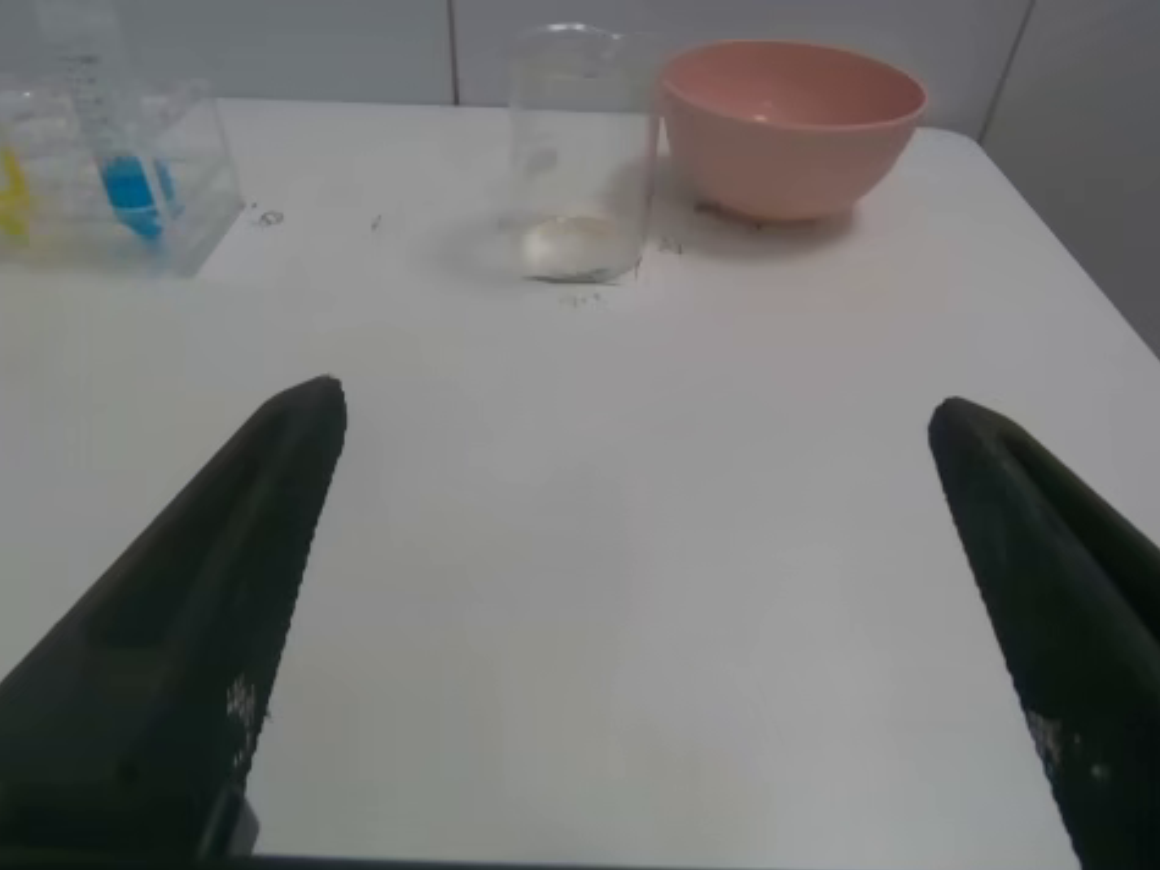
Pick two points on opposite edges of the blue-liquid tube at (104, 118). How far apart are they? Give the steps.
Real size ≈ 2.9 cm
Edge pixels: (80, 126), (141, 106)
Size in pixels = √((141 − 80)² + (126 − 106)²) = 64 px
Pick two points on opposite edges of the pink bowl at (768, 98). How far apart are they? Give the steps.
Real size ≈ 12.6 cm
Edge pixels: (667, 131), (912, 131)
Size in pixels = 912 − 667 = 245 px
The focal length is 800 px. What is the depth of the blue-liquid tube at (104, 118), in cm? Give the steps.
Distance from the camera = focal length × real size / size in pixels = 800 × 2.9 / 64 = 36.2 cm
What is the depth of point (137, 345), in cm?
36.8
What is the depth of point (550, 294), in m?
0.408
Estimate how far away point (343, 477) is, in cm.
30.7
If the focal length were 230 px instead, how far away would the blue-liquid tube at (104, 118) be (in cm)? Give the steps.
Distance from the camera = focal length × real size / size in pixels = 230 × 2.9 / 64 = 10.4 cm
